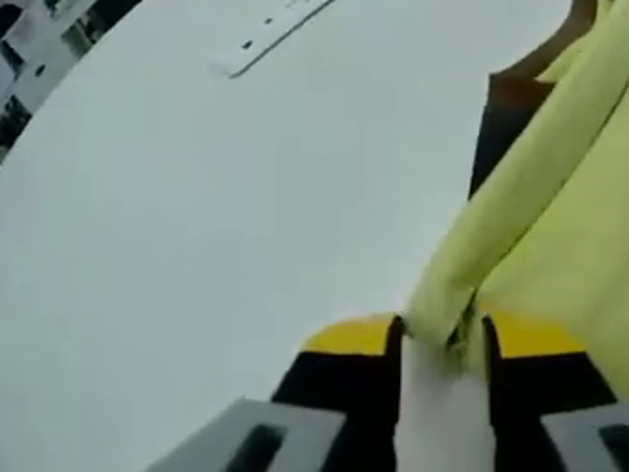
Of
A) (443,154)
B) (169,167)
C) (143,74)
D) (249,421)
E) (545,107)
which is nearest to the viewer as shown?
(249,421)

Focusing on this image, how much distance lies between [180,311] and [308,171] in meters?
0.109

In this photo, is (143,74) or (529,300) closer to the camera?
(529,300)

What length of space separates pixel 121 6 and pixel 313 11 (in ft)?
9.916

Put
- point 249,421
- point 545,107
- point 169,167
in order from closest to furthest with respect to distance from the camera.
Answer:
point 249,421 < point 545,107 < point 169,167

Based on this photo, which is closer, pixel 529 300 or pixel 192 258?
pixel 529 300

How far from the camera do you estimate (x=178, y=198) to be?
0.253 meters

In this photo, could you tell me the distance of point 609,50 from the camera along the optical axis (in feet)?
0.434

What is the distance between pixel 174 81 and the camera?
13.74 inches

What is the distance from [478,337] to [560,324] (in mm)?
30

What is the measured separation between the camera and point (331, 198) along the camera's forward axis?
192mm

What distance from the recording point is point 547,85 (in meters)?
0.153

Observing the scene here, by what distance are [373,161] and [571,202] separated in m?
0.098

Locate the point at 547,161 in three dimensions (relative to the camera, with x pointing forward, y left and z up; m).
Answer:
(0.132, -0.093, 0.028)

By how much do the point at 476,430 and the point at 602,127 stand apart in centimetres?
14.2

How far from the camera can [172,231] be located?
0.240 m

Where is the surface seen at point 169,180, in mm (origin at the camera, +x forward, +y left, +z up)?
(268, 109, 35)

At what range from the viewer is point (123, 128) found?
357 millimetres

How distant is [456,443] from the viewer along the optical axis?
4.69 inches

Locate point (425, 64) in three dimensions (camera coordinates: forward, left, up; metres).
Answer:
(0.205, -0.063, 0.101)

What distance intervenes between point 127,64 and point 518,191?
1.739 feet

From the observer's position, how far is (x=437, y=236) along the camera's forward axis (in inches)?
6.16

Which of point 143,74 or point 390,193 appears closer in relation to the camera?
point 390,193
